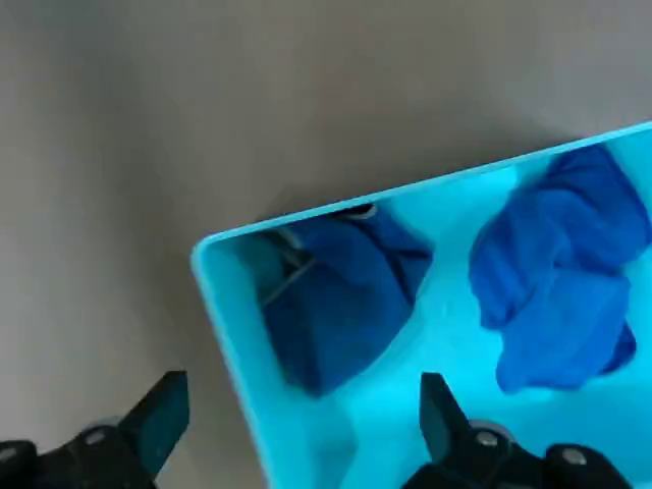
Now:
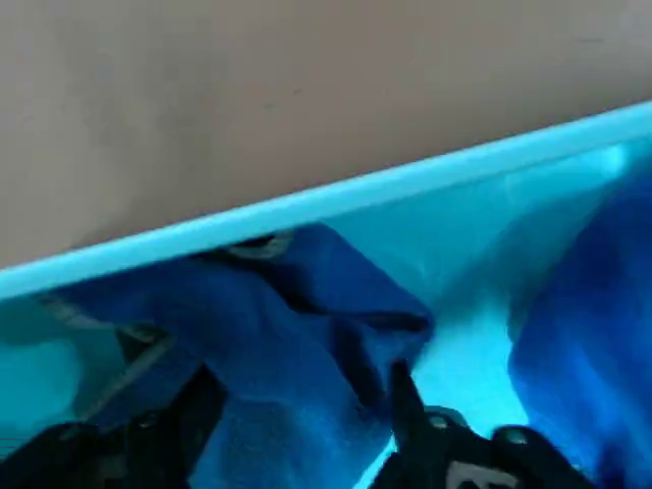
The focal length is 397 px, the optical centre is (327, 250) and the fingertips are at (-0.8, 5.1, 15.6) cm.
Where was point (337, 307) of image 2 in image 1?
[388, 247]
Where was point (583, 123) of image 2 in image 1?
[497, 164]
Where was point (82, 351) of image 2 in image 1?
[256, 272]
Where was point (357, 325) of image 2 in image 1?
[398, 255]
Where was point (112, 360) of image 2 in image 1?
[277, 278]
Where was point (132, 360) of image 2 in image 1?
[289, 273]
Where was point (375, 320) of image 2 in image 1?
[405, 255]
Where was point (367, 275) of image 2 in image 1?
[401, 233]
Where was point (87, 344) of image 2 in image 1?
[260, 268]
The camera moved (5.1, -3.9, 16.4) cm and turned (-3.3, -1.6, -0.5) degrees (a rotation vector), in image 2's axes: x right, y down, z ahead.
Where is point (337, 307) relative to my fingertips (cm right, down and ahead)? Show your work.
In image 1: (388, 247)
Lens distortion: small
Without the rotation = (388, 247) rotated by (3.3, 1.6, 0.5) degrees = (400, 225)
Parallax in y = 225 - 307 = -82 px
Pixels from centre = 225 - 250 = -25 px
Depth = (focal length · move down - pixels from centre · move ahead) / parallax = (397 · (-3.9) - (-25) · 16.4) / (-82) = (-1548.3 - (-410)) / (-82) = -1138.3 / (-82) = 13.9 cm
Right of the camera = (x - centre x) · depth / focal length = (337 - 327) · 13.9 / 397 = 0.4 cm
Down from the camera = (y - centre y) · depth / focal length = (307 - 250) · 13.9 / 397 = 2.0 cm
From the fingertips = (right, down, depth) - fingertips = (0.4, 2.0, 13.9) - (-0.8, 5.1, 15.6) = (1.2, -3.1, -1.7) cm
Would closing now pinch that exact spot? no
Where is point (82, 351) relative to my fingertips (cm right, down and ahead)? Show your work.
In image 1: (256, 272)
Lens distortion: small
Without the rotation = (256, 272) rotated by (3.3, 1.6, 0.5) degrees = (267, 248)
Parallax in x = 267 - 82 = 185 px
Pixels from centre = 267 - 327 = -60 px
Depth = (focal length · move right - pixels from centre · move ahead) / parallax = (397 · 5.1 - (-60) · 16.4) / 185 = (2024.7 - (-984)) / 185 = 3008.7 / 185 = 16.3 cm
Right of the camera ≈ -10.3 cm
Down from the camera ≈ 4.2 cm
From the fingertips = (right, down, depth) - fingertips = (-10.3, 4.2, 16.3) - (-0.8, 5.1, 15.6) = (-9.5, -0.9, 0.7) cm
Would closing now pinch that exact spot? no
